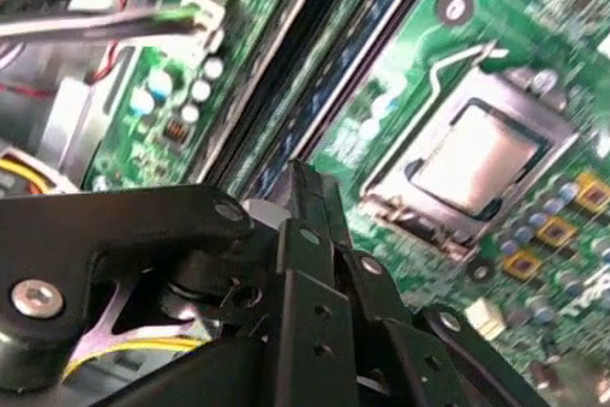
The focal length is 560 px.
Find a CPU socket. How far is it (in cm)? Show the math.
Pixel: (456, 171)
Edge pixels: (402, 231), (528, 94)
Size in pixels = √((528 - 402)² + (231 - 94)²) = 186 px
Actual size ≈ 6.5 cm
Depth = focal length · actual size / size in pixels = 560 · 6.5 / 186 = 19.6 cm
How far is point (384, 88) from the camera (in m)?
0.19
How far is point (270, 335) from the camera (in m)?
0.09
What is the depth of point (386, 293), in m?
0.12
